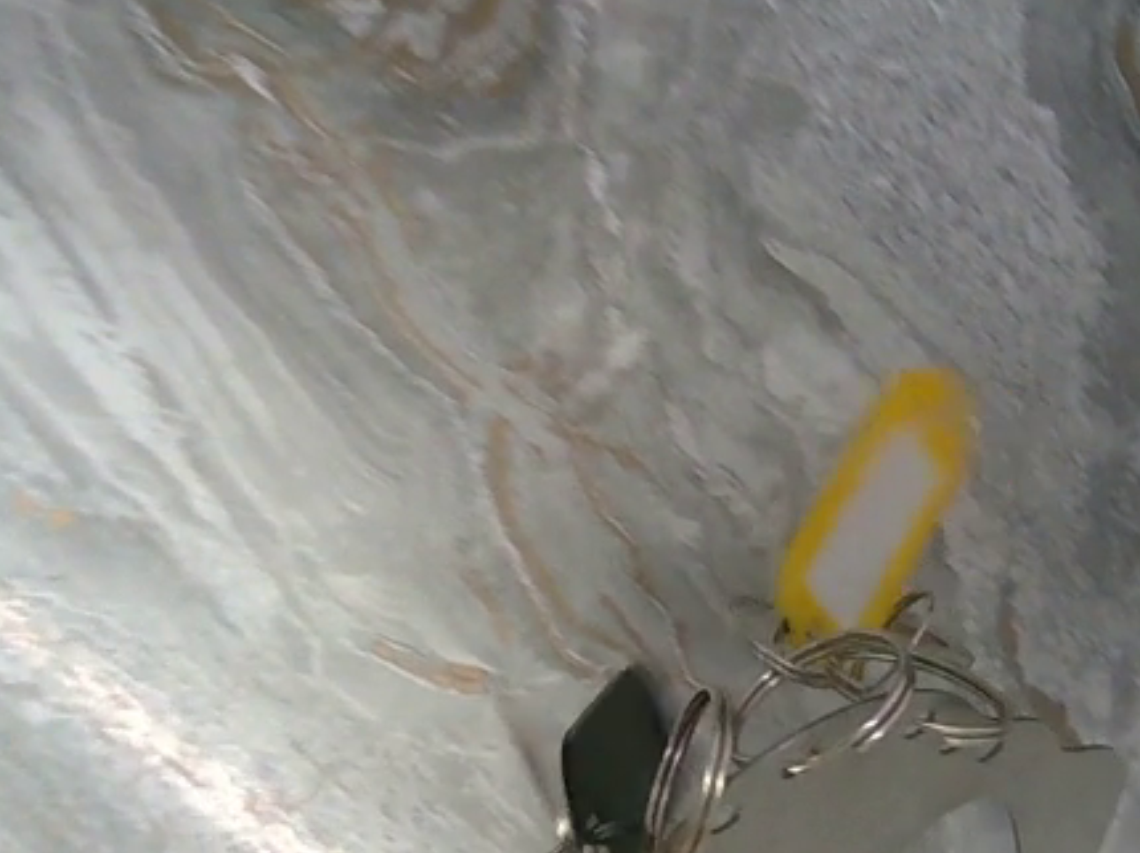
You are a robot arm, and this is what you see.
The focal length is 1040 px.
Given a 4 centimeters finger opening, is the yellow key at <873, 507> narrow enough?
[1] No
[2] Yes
[2]
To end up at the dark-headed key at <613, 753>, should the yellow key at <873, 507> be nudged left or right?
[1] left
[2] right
[1]
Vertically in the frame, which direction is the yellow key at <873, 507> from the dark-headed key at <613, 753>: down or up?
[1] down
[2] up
[2]
